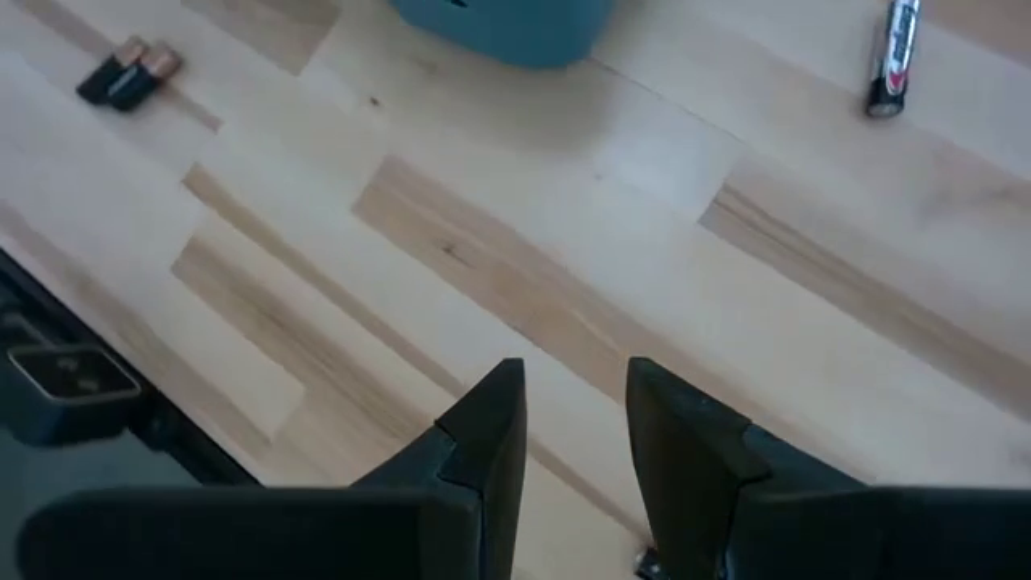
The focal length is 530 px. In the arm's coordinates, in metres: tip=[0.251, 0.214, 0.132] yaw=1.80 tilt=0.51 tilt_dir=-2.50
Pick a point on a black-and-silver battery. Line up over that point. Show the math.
Black-and-silver battery: at (896, 41)
Going straight down, the gripper lands at: (610, 366)
Error right in the image ≈ 0.126 m
Error up in the image ≈ 0.140 m
Image right, in the arm's axes = (cos(yaw), sin(yaw)) = (cos(1.80), sin(1.80)) = (-0.227, 0.974)
Image up, in the arm's axes = (-sin(yaw), cos(yaw)) = (-0.974, -0.227)
Move = error right × image right + error up × image up = 0.126 × (-0.227, 0.974) + 0.140 × (-0.974, -0.227) = (-0.165, 0.091) m
Goal = tip + move = (0.251, 0.214) + (-0.165, 0.091) = (0.086, 0.305) m
Distance to move = √((-0.165)² + 0.091²) = 0.188 m
Lined up already (within 0.02 m)? 0.188 ≥ 0.02, so no
